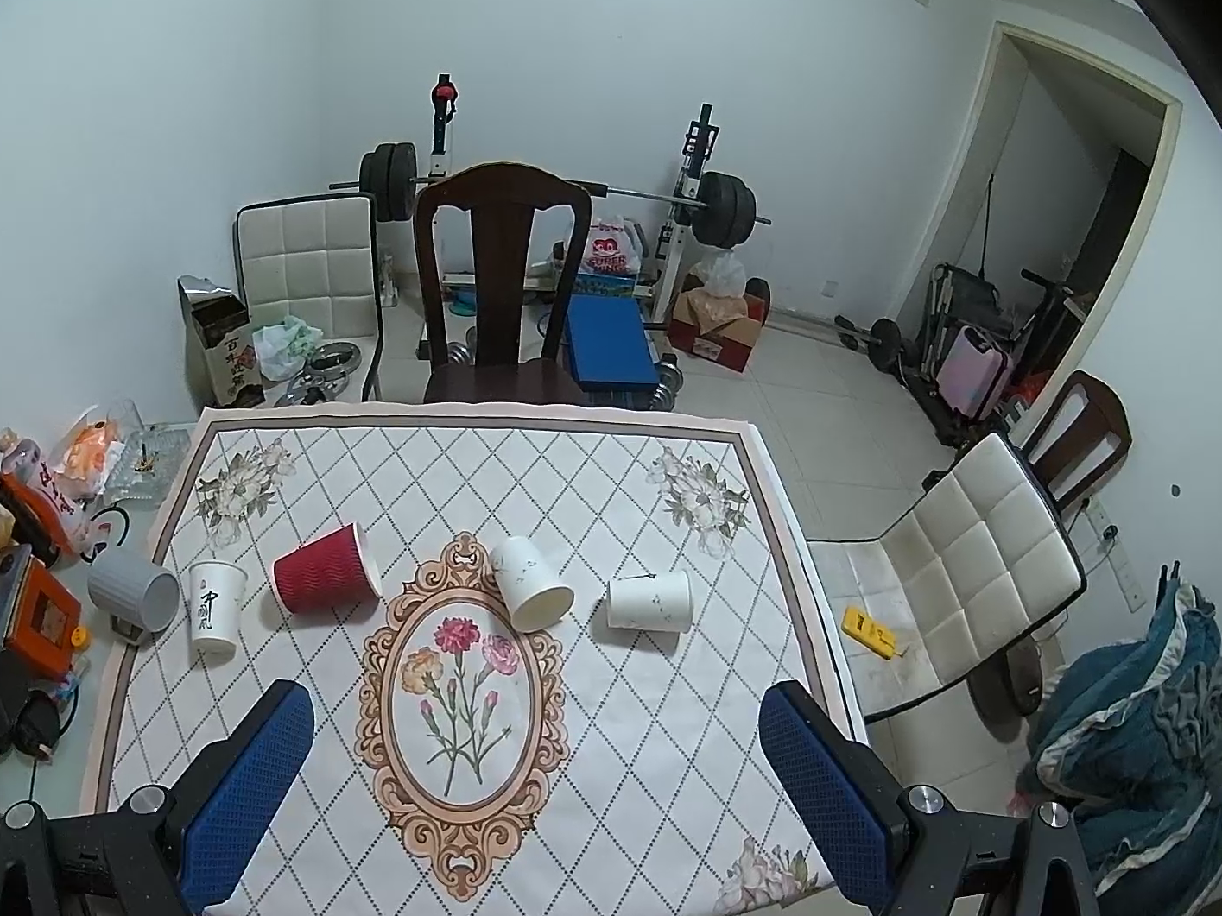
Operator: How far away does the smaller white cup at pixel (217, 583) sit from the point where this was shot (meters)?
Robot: It's about 0.510 m away.
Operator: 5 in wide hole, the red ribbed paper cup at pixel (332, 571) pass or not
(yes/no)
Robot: Yes.
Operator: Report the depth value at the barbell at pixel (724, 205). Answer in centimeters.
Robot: Roughly 166.9 cm from the viewpoint.
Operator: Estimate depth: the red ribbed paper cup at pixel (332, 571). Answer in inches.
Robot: Looks like 20.7 in.
